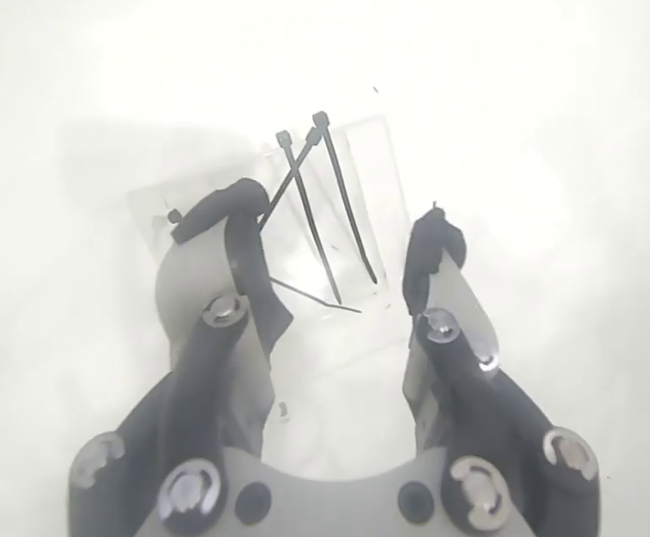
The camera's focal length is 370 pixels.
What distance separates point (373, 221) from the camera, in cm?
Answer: 19
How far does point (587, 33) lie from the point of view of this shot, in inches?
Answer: 7
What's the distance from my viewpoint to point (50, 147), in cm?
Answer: 15
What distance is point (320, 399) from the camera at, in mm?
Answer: 210
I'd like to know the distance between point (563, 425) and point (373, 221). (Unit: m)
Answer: 0.21
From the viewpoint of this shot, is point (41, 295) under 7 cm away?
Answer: No.
